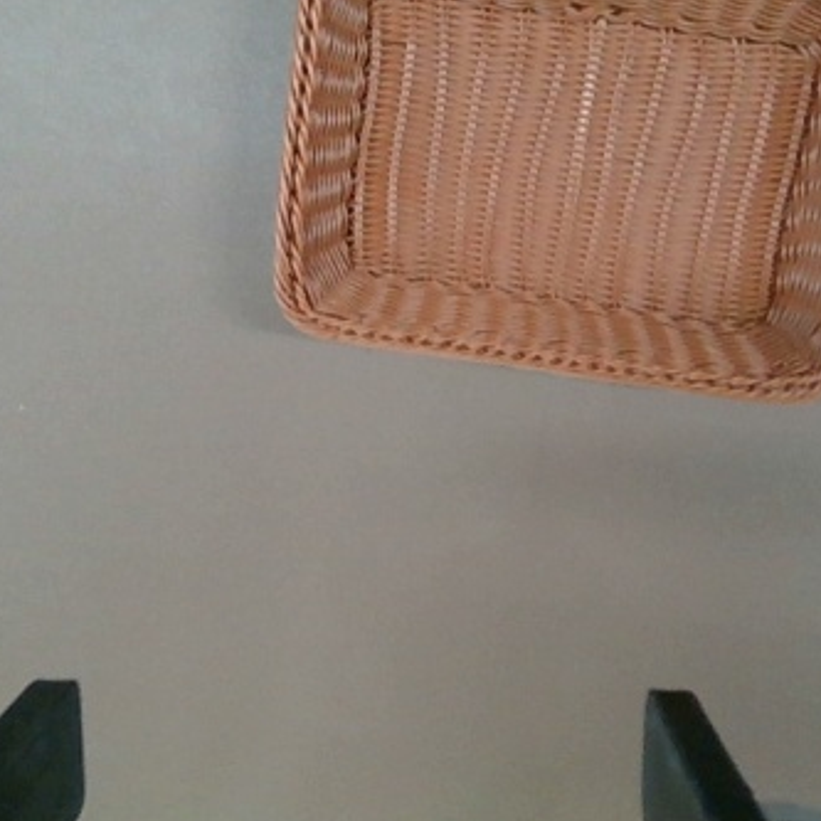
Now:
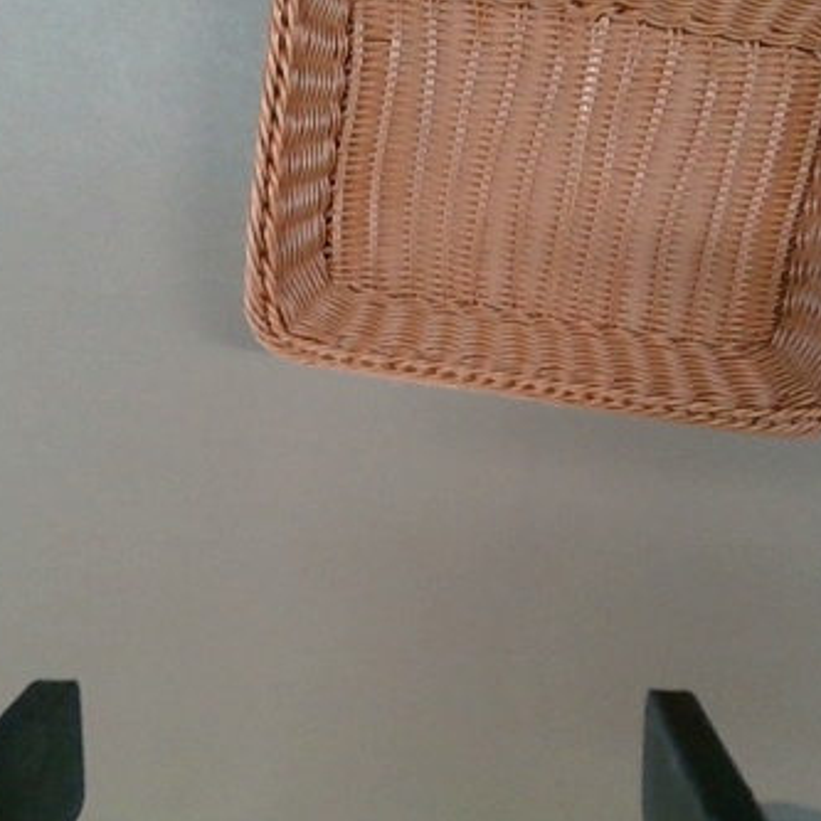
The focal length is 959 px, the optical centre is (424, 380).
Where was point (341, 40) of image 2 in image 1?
[360, 44]
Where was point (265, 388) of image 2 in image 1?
[292, 369]
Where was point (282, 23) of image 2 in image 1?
[307, 26]
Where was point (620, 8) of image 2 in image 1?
[615, 10]
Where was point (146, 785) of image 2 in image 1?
[181, 754]
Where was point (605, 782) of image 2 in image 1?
[620, 751]
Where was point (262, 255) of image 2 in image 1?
[290, 238]
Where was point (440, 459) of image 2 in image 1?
[456, 435]
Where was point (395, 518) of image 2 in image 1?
[415, 492]
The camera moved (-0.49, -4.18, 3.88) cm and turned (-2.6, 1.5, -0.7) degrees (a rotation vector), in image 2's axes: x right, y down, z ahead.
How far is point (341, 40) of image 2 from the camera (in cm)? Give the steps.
Same point in image 1: (360, 44)
Lens distortion: small
Corrected for the turn = (360, 44) rotated by (2.6, -1.5, 0.7) degrees = (338, -7)
Shift in y = -7 - 40 = -47 px
Pixels from centre = -7 - 380 = -387 px
Depth = (focal length × move down - pixels from centre × move ahead) / shift = (959 × (-4.18) - (-387) × 3.88) / (-47) = (-4008.62 - (-1501.56)) / (-47) = -2507.06 / (-47) = 53.3 cm
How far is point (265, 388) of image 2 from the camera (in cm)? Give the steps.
Same point in image 1: (292, 369)
Lens distortion: small
Corrected for the turn = (292, 369) rotated by (2.6, -1.5, 0.7) degrees = (266, 324)
Shift in y = 324 - 388 = -64 px
Pixels from centre = 324 - 380 = -56 px
Depth = (focal length × move down - pixels from centre × move ahead) / shift = (959 × (-4.18) - (-56) × 3.88) / (-64) = (-4008.62 - (-217.28)) / (-64) = -3791.34 / (-64) = 59.2 cm
